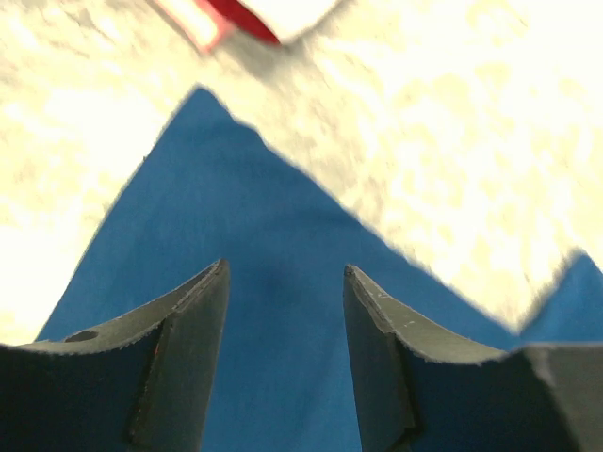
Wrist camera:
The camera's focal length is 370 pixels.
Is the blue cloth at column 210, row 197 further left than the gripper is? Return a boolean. True
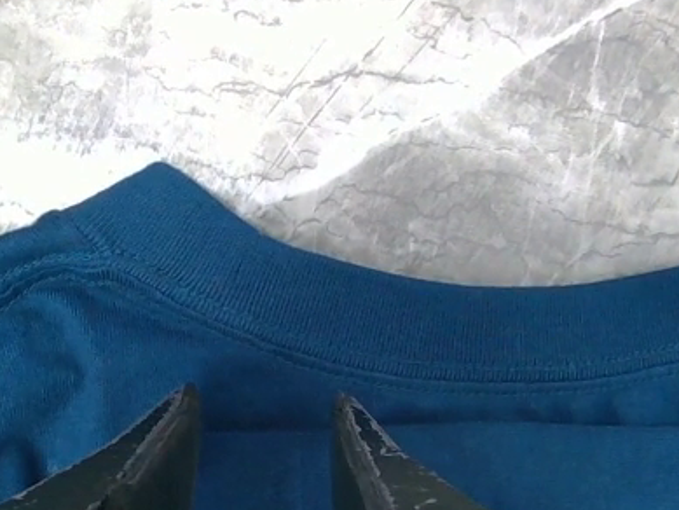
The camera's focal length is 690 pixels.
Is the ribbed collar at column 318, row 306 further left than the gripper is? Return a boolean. False
